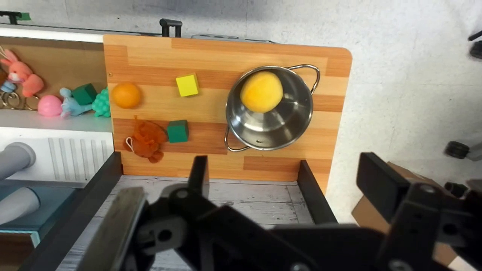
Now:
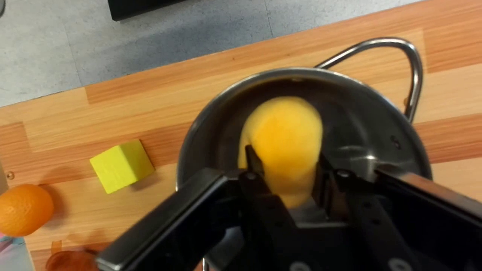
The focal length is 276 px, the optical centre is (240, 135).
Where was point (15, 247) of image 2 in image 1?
[74, 117]
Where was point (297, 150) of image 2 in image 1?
[274, 95]
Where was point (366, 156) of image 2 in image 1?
[294, 102]
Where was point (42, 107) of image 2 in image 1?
[142, 41]
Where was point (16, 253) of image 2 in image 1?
[80, 120]
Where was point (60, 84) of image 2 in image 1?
out of view
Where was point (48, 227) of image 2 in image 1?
[128, 107]
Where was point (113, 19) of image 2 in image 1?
out of view
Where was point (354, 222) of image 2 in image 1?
on the gripper
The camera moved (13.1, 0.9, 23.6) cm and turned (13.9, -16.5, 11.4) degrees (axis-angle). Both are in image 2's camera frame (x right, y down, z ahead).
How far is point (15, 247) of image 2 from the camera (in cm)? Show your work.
Match in image 1: (74, 117)
Lens distortion: small
Without the rotation = (74, 117) rotated by (-13.9, 16.5, -11.4) degrees = (172, 206)
Disparity in x = 172 - 15 = 157 px
Pixels from centre = 172 - 240 = -68 px
Depth = (focal length * move right - pixels from centre * move ahead) / disparity = (276 * 13.1 - (-68) * 23.6) / 157 = (3615.6 - (-1604.8)) / 157 = 5220.4 / 157 = 33.3 cm
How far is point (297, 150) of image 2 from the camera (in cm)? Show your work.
Match in image 1: (274, 95)
Lens distortion: small
Without the rotation = (274, 95) rotated by (-13.9, 16.5, -11.4) degrees = (357, 147)
Disparity in x = 357 - 297 = 60 px
Pixels from centre = 357 - 240 = 117 px
Depth = (focal length * move right - pixels from centre * move ahead) / disparity = (276 * 13.1 - 117 * 23.6) / 60 = (3615.6 - 2761.2) / 60 = 854.4 / 60 = 14.2 cm
